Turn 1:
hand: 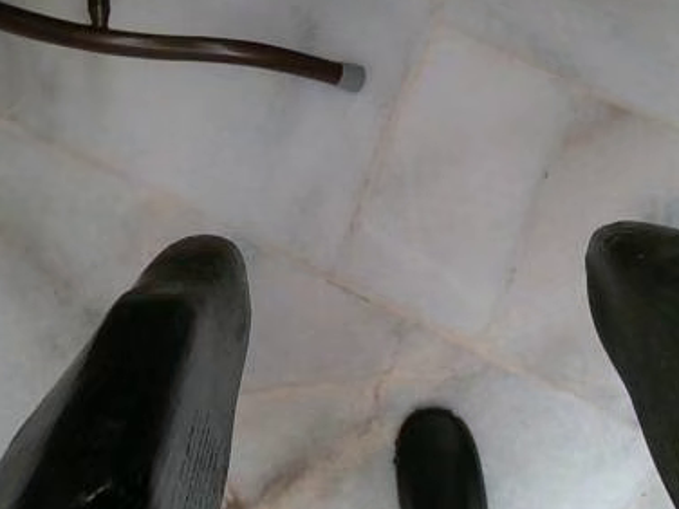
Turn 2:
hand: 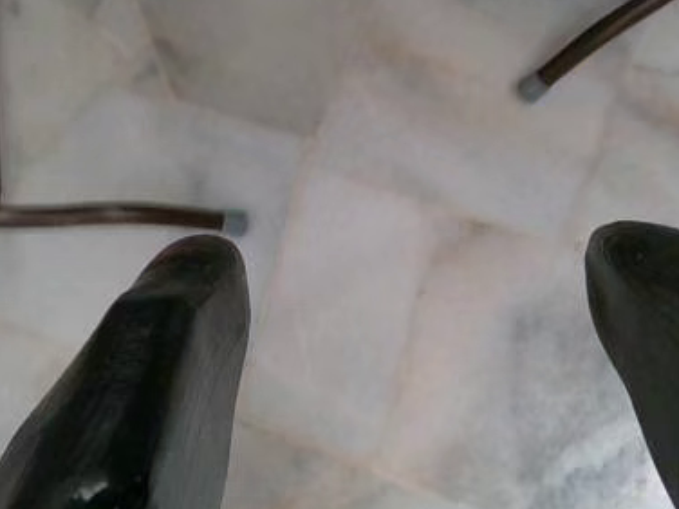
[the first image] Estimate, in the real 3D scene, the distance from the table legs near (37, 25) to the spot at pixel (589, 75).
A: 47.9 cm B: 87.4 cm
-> A
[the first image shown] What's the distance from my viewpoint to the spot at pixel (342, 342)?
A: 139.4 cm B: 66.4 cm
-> B
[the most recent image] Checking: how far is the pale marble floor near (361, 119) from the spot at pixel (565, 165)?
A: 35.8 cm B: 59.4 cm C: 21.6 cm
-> C
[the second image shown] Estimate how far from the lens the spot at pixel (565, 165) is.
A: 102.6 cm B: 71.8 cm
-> B
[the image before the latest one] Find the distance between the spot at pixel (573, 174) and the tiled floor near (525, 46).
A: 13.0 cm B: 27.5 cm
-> A
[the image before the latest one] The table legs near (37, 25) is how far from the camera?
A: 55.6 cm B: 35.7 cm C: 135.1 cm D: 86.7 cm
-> A
